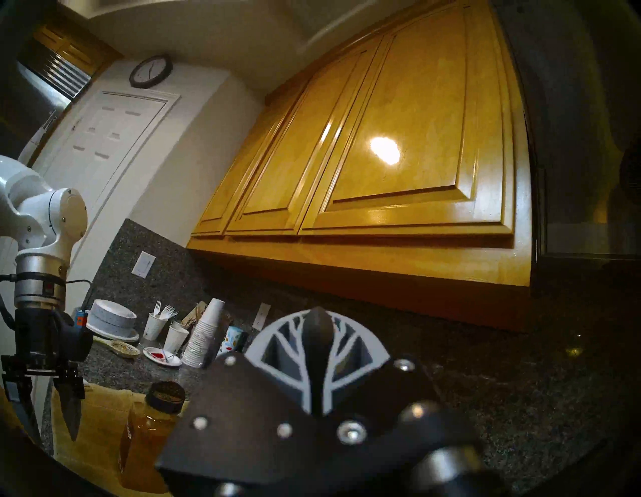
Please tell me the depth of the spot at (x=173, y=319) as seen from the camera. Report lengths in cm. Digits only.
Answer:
112.2
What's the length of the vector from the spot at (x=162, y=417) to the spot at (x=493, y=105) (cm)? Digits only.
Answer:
70.8
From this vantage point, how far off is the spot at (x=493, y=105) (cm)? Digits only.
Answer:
35.8
